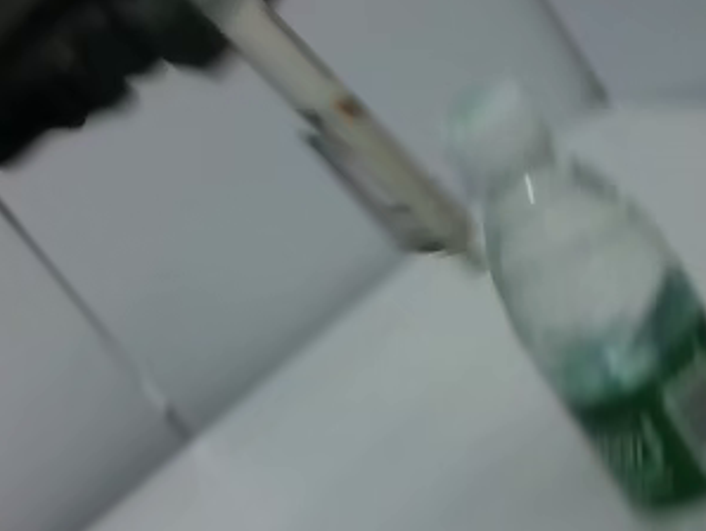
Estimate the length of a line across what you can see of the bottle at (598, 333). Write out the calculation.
Physical size ~ 5.6 cm
Edges: (541, 369), (686, 279)
Apparent size = sqrt((686 - 541)**2 + (369 - 279)**2) = 171 px
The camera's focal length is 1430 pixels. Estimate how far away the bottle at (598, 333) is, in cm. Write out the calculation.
Distance = focal length * physical size / apparent size = 1430 * 5.6 / 171 = 46.8 cm
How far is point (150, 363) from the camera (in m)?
0.906
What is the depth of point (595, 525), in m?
0.565
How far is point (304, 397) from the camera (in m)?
0.854
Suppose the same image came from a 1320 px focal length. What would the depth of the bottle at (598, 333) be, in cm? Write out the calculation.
Distance = focal length * physical size / apparent size = 1320 * 5.6 / 171 = 43.2 cm
